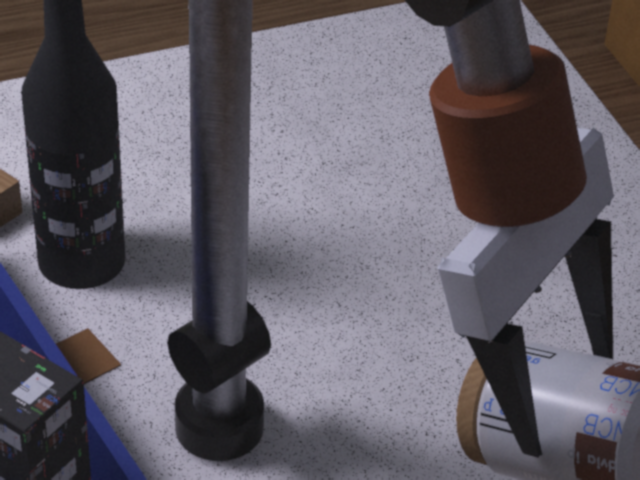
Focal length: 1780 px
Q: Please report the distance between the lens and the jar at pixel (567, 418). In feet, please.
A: 3.3
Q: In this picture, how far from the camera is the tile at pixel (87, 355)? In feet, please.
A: 4.8
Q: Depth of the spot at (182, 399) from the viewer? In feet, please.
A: 4.5
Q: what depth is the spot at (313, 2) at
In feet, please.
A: 10.8
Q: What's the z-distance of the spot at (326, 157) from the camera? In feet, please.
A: 5.4
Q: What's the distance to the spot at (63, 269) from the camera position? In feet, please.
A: 4.9
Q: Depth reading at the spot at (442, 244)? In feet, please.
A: 5.2
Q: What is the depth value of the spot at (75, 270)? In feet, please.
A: 4.9
